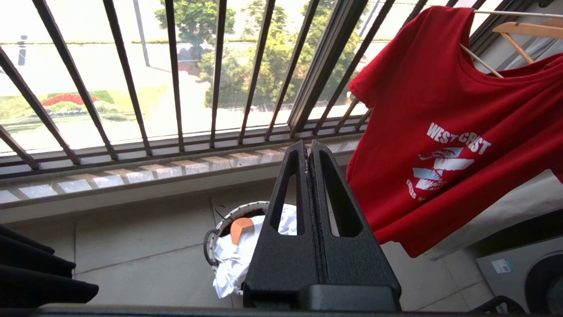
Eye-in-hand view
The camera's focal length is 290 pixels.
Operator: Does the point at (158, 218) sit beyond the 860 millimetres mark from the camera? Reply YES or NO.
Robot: YES
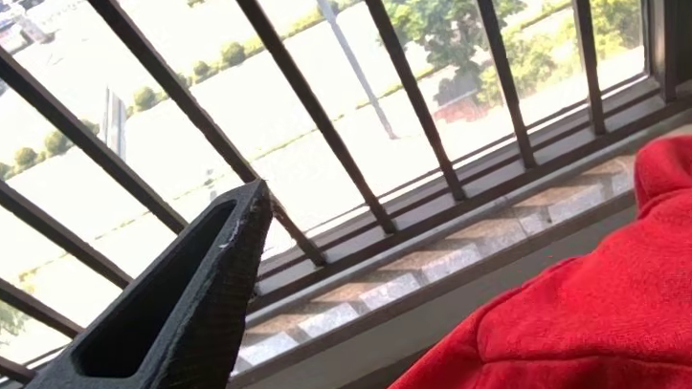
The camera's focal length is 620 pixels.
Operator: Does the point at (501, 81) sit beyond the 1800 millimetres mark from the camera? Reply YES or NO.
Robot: NO
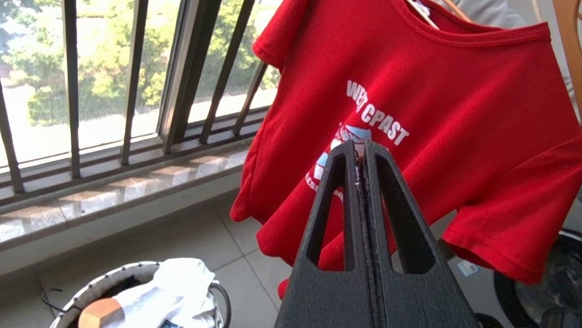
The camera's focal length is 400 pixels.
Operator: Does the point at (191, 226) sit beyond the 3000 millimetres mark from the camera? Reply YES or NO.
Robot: NO
